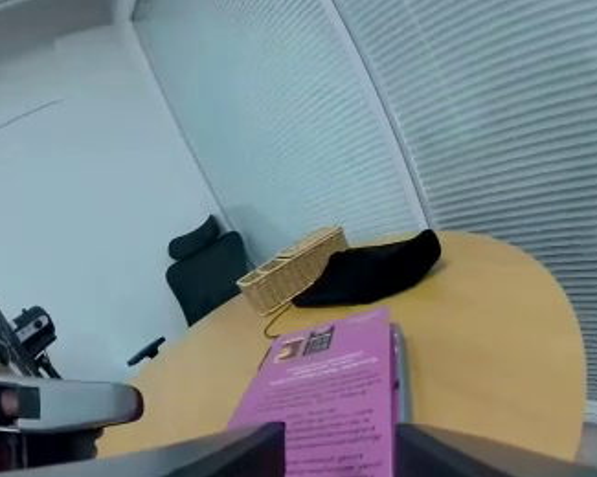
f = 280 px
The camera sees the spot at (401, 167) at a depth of 686 millimetres.
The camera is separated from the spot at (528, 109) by 422 millimetres.
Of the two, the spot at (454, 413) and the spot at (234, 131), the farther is the spot at (234, 131).
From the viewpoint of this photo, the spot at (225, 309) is 873 millimetres away.
